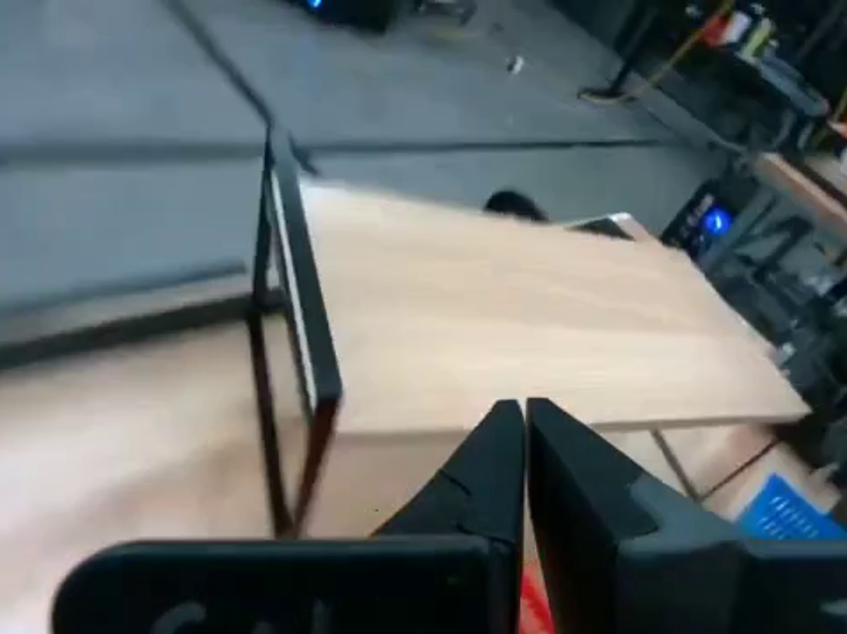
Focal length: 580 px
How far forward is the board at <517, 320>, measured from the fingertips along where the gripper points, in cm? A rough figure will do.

26

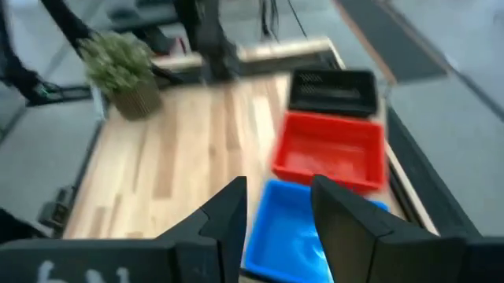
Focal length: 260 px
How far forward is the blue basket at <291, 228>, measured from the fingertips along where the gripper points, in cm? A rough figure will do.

20

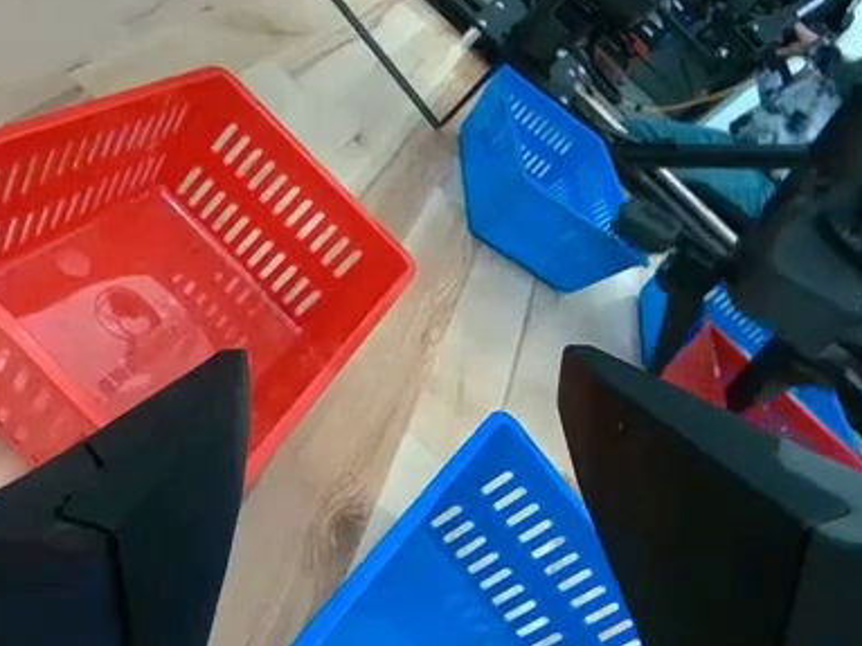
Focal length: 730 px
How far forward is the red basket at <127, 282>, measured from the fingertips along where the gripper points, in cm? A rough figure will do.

16

